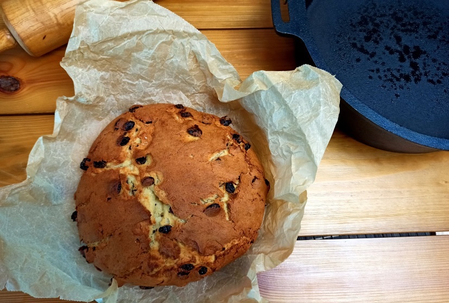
The photo places the rustic bread at a depth of 18.9 inches.
The camera sees the point at column 319, row 191 at a depth of 22.9 inches.
The camera is separated from the point at column 311, row 234 by 22.6 inches.
Measured from the camera, the point at column 61, row 90 is 22.7 inches away.
The range from the camera to the point at column 146, row 137 is 19.9 inches.
